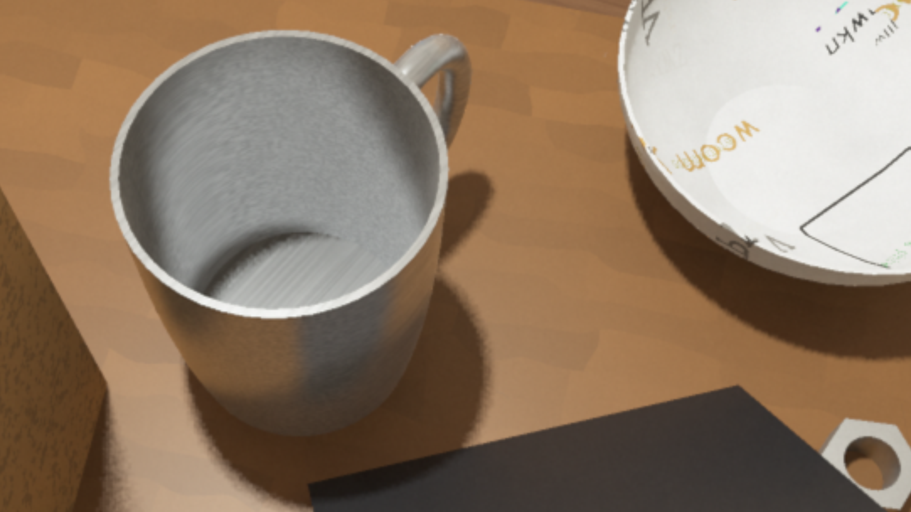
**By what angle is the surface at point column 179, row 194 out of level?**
87 deg

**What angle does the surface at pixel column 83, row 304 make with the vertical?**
90 deg

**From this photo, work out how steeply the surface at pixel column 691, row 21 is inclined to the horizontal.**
48 deg

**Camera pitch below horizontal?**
62 deg

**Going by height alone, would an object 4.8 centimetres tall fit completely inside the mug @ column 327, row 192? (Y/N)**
Y

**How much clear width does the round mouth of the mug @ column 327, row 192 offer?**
7.8 centimetres

